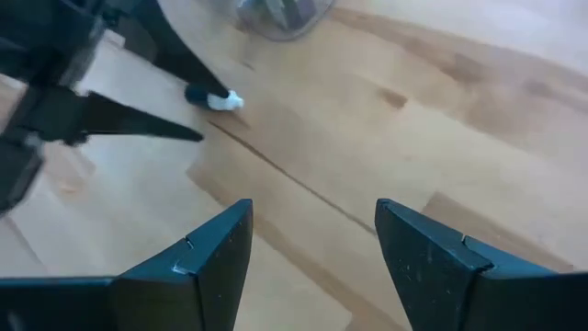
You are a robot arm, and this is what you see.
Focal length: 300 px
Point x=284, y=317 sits 0.182 m from the camera.
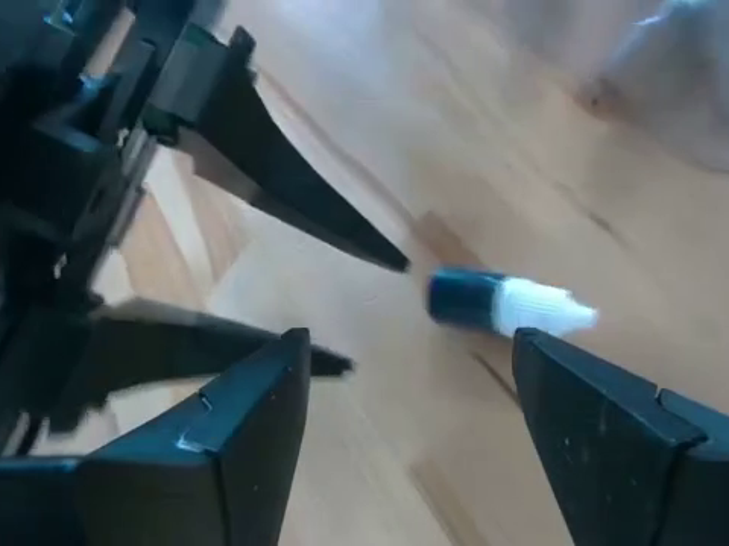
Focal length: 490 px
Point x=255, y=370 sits 0.083 m from the camera.
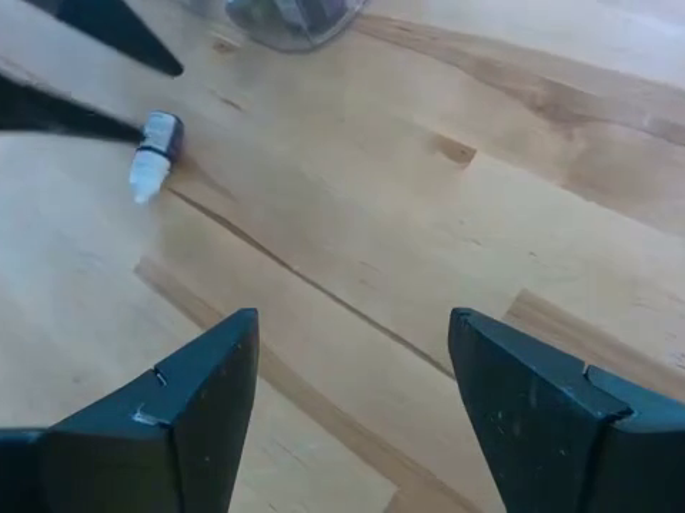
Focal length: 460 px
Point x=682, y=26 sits 0.200 m from the camera.
